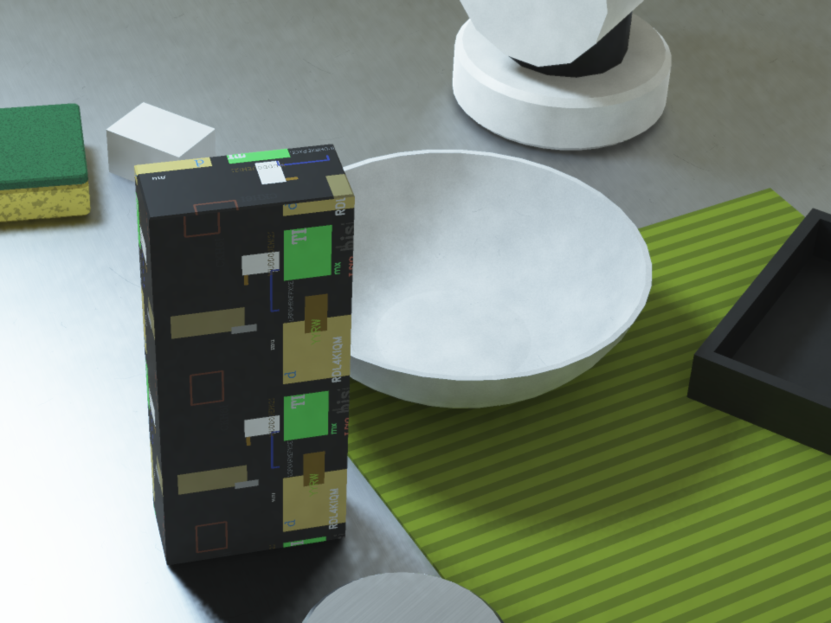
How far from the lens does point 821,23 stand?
1252 millimetres

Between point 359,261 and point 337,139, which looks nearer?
point 359,261

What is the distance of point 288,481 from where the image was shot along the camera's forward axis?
0.837 metres

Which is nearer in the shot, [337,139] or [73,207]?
[73,207]

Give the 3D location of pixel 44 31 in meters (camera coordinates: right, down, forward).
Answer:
(-0.229, -0.173, 1.203)

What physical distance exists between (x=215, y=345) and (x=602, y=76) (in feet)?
1.367

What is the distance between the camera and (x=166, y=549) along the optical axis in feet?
2.766

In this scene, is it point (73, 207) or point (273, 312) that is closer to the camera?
point (273, 312)

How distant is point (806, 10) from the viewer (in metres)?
1.265

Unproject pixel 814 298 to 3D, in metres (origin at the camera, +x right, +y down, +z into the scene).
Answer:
(0.208, -0.007, 1.013)

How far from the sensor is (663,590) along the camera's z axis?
2.781 ft

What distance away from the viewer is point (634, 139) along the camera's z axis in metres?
1.135

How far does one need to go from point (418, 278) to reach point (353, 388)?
8.9cm

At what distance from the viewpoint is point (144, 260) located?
2.523 feet

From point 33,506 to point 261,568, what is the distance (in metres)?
0.110

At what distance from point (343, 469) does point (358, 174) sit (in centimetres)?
21.2

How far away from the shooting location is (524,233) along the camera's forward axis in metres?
1.012
